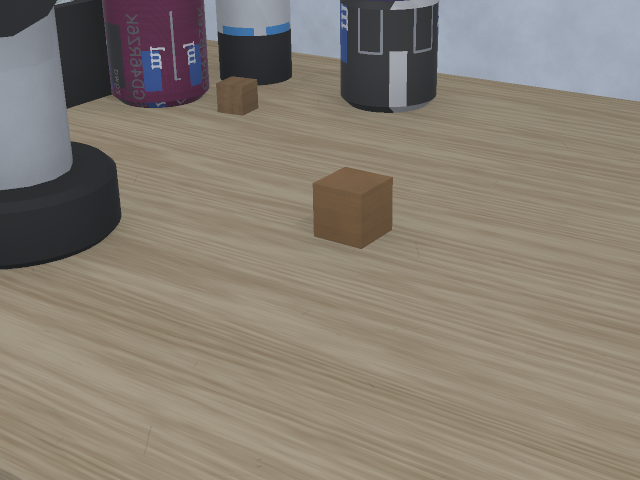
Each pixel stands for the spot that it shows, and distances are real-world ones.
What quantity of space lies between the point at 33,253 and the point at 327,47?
62.4 cm

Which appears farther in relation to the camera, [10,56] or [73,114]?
[73,114]

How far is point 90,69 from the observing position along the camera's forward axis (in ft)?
2.504

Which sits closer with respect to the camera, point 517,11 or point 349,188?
point 349,188

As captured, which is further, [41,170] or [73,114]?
[73,114]

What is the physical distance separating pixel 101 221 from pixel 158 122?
216 millimetres

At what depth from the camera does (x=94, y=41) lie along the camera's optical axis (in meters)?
0.760

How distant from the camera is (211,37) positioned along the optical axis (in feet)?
3.756

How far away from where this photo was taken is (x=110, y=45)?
2.433 ft

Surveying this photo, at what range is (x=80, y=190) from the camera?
0.498 meters

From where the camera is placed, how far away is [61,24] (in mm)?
731

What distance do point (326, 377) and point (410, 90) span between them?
366mm

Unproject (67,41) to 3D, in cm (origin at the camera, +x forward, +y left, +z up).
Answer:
(73.9, 18.7, 14.7)

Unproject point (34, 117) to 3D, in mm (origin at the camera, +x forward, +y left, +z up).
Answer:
(491, 141, 60)

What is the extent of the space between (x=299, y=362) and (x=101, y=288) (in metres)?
0.118

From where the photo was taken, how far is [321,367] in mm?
403

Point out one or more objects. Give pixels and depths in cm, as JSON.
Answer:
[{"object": "block", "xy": [352, 207], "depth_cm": 50.2}]

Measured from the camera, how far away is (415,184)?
592 millimetres
